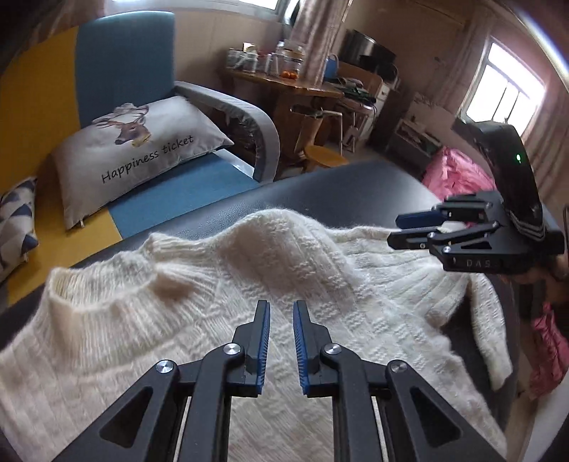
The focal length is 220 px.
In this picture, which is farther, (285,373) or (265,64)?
(265,64)

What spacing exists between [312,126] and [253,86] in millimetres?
498

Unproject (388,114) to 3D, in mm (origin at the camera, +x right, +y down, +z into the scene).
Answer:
(1207, -1493, 1893)

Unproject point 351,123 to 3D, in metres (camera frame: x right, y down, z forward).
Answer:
(0.550, -0.959, 1.428)

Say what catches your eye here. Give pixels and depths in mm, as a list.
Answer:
- grey deer pillow (142, 149): 440 mm
- yellow stool (325, 156): 1060 mm
- cream knitted sweater (213, 284): 151 mm
- round black table (338, 188): 296 mm

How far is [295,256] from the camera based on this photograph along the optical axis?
0.546 ft

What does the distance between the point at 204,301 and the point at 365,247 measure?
16.4cm

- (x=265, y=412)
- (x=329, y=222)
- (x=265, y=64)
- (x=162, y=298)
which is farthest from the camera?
(x=265, y=64)

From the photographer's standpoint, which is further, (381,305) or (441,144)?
(441,144)

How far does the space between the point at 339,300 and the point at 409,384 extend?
11.3 cm

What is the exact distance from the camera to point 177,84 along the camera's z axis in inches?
23.17

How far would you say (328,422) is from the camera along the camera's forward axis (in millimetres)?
106

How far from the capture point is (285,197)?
0.26 metres

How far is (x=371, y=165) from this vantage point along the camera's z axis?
0.39 meters

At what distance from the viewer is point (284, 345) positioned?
13.7cm

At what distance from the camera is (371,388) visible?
0.06 meters

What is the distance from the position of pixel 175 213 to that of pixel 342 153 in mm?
1619

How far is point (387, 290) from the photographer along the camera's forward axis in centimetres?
18.6
